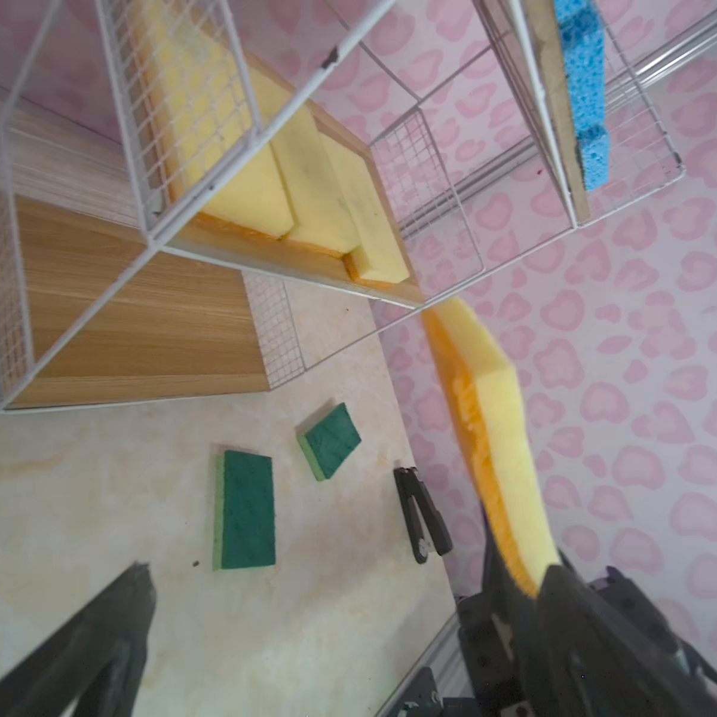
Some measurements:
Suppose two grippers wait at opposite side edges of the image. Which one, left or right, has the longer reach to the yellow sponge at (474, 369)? left
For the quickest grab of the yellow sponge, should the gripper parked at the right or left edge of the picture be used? right
